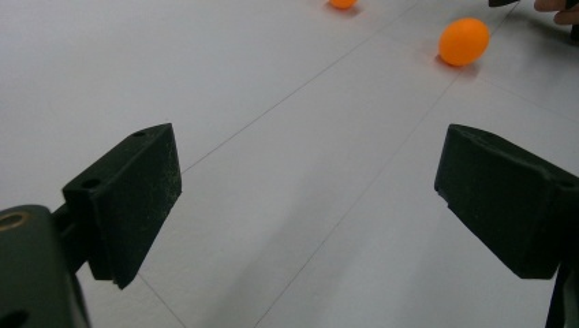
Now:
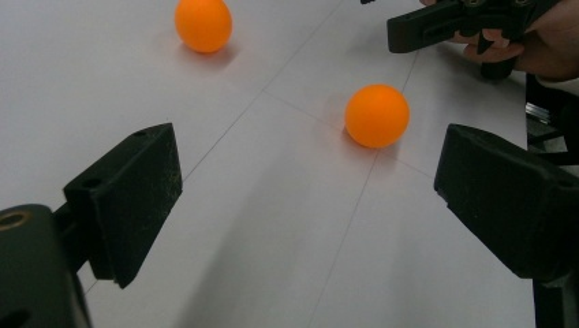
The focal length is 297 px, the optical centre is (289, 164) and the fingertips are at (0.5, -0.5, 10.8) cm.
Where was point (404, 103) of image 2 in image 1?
[487, 32]
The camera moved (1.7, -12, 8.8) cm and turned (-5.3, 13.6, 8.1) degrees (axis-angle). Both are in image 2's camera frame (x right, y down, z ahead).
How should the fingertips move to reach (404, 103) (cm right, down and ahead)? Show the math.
In image 1: (487, 32)
Lens distortion: small
Without the rotation = (487, 32) rotated by (5.3, -13.6, -8.1) degrees = (384, -6)
Shift in y = -6 - 103 = -109 px
Pixels from centre = -6 - 164 = -170 px
Depth = (focal length * move down - pixels from centre * move ahead) / shift = (297 * (-12) - (-170) * 8.8) / (-109) = (-3564 - (-1496)) / (-109) = -2068 / (-109) = 19.0 cm
Right of the camera = (x - centre x) * depth / focal length = (404 - 289) * 19.0 / 297 = 7.4 cm
Down from the camera = (y - centre y) * depth / focal length = (103 - 164) * 19.0 / 297 = -3.9 cm
Offset = (right, down, depth) - fingertips = (7.4, -3.9, 19.0) - (0.5, -0.5, 10.8) = (6.9, -3.4, 8.2) cm
Is that point where the fingertips would close? no
